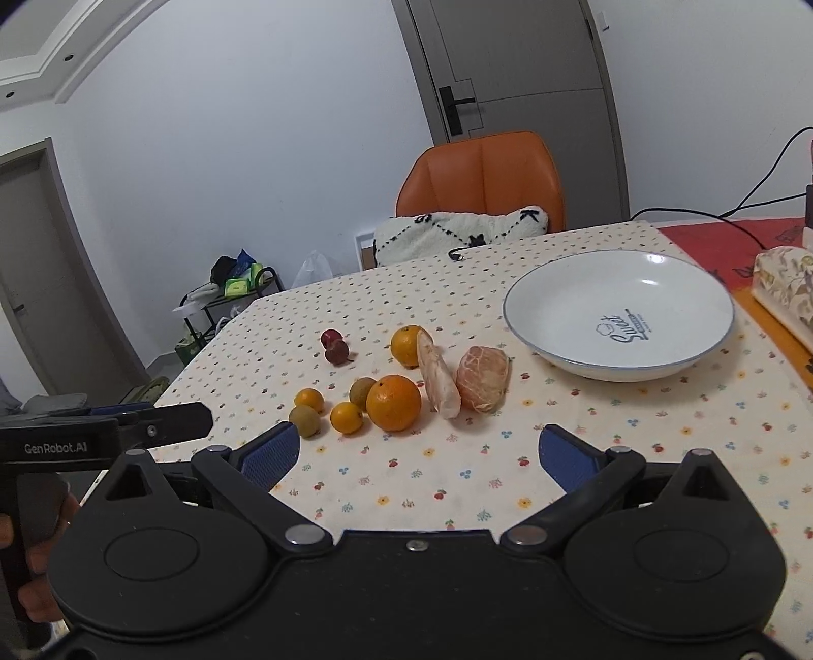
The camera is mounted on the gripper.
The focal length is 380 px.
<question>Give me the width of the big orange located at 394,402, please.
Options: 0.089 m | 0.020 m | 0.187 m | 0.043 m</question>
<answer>0.043 m</answer>
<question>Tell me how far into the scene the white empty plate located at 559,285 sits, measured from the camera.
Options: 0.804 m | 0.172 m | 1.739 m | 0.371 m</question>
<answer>0.371 m</answer>
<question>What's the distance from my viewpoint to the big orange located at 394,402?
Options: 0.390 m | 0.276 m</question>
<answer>0.276 m</answer>
